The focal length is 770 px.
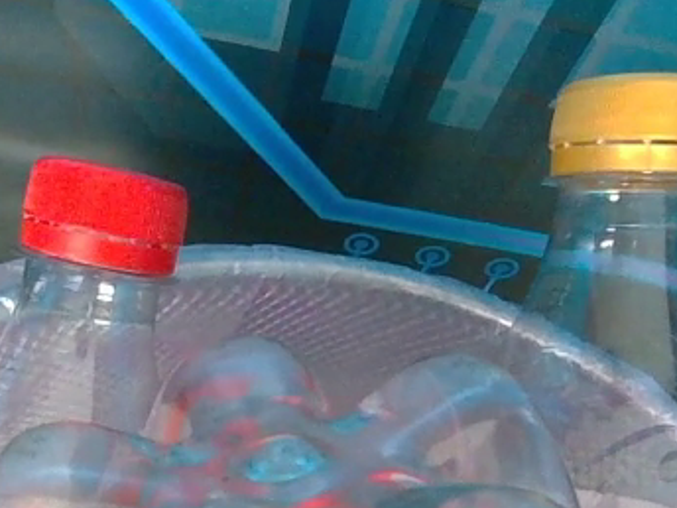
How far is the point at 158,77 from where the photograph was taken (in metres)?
0.301

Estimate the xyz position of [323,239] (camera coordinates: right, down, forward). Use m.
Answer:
(-0.008, -0.006, 0.380)

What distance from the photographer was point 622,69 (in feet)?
0.968

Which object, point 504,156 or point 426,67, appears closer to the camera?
point 426,67

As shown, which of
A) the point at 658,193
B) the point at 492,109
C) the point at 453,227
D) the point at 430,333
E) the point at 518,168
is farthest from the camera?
the point at 453,227

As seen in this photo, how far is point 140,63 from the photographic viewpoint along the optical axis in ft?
0.972

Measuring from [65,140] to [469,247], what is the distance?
0.193 metres

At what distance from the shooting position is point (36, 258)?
0.140m

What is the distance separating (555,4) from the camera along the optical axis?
27.3 centimetres

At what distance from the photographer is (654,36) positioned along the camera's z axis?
282 mm

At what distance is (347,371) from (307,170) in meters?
0.159

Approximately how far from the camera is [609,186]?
0.446 feet

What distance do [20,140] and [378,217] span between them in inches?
6.40

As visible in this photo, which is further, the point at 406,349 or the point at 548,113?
the point at 548,113

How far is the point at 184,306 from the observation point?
174mm

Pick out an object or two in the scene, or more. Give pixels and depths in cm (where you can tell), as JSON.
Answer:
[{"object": "red-capped bottle", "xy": [103, 353], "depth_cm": 14.7}, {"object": "yellow-capped bottle", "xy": [638, 292]}]

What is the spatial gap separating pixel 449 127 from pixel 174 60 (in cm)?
11.1

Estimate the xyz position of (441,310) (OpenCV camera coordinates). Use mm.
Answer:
(24, 14, 185)
